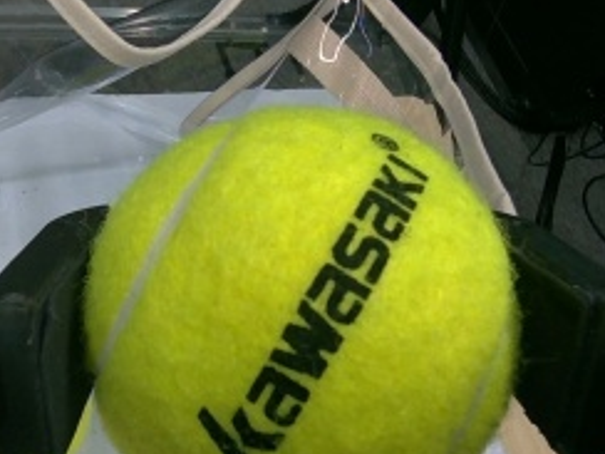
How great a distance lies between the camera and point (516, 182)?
148.6cm

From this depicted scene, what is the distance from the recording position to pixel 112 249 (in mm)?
73

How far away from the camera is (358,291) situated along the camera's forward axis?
6.5 cm

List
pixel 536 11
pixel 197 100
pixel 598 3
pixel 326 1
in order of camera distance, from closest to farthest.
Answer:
pixel 326 1 → pixel 197 100 → pixel 598 3 → pixel 536 11

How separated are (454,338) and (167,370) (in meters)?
0.036

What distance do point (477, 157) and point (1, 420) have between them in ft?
0.633

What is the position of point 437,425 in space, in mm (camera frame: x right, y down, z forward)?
(16, 24, 68)

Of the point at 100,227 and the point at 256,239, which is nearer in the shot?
the point at 256,239

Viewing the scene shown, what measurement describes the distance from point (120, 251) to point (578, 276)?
2.50 inches

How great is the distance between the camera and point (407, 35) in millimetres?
276

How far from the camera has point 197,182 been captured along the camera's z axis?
0.229 ft

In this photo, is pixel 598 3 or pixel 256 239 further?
pixel 598 3

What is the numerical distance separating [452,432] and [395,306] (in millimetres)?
18

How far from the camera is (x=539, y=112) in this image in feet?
5.079

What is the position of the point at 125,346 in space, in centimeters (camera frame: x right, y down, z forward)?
(-2.3, 1.6, 7.0)

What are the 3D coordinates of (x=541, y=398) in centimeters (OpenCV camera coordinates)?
(3.4, 2.5, 8.3)

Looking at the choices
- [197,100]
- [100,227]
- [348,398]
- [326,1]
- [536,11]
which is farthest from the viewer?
[536,11]

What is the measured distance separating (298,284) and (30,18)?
1436 millimetres

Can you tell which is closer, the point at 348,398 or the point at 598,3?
the point at 348,398

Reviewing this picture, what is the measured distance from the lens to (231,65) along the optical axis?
1.375m

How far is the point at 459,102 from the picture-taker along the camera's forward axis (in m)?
0.245

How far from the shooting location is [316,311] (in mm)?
64

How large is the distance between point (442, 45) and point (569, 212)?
1.823 ft
